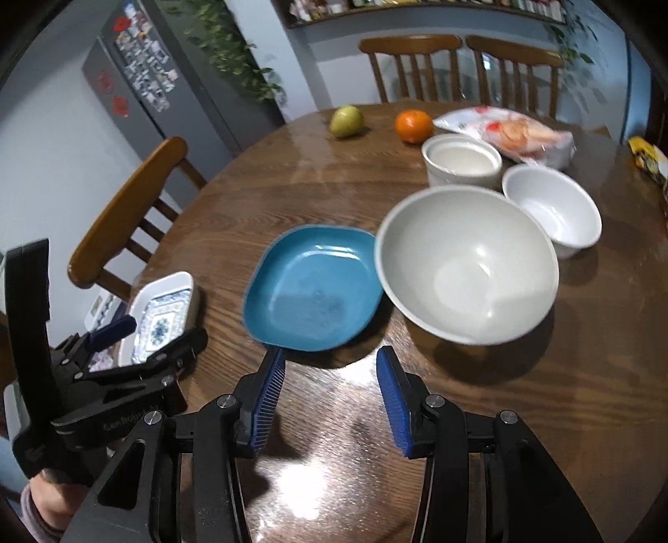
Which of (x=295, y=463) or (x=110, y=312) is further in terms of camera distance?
(x=110, y=312)

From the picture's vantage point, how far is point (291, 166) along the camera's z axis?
16.38 inches

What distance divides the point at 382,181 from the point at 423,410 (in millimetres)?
307

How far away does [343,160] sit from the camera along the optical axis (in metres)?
0.378

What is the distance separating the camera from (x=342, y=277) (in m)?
0.247

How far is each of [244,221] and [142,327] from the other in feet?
0.744

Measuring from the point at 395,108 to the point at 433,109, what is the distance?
0.086m

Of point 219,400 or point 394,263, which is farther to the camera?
point 394,263

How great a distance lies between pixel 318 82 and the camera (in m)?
1.092

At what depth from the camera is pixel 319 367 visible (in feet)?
0.698

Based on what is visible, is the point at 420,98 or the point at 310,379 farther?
the point at 420,98

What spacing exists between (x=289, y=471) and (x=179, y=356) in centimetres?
12.8

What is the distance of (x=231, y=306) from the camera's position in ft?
0.924

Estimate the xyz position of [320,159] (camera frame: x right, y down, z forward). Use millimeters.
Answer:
(-20, -214, 400)

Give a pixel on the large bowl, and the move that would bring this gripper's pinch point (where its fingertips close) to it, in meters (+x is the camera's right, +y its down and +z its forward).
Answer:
(468, 263), offset (0.123, -0.057, 0.082)

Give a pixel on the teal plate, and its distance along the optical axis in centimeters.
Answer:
(313, 288), 25.3 centimeters

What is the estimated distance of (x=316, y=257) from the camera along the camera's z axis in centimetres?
26.8

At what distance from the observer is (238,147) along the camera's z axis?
1096mm

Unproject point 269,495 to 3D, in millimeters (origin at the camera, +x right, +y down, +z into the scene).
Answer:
(-52, 175, 159)
